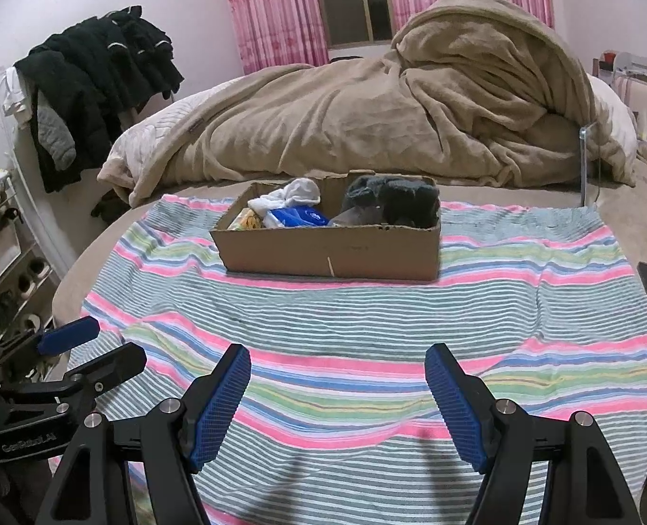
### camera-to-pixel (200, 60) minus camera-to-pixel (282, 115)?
about 1443 mm

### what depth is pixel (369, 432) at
about 172 mm

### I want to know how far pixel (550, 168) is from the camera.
about 431 mm

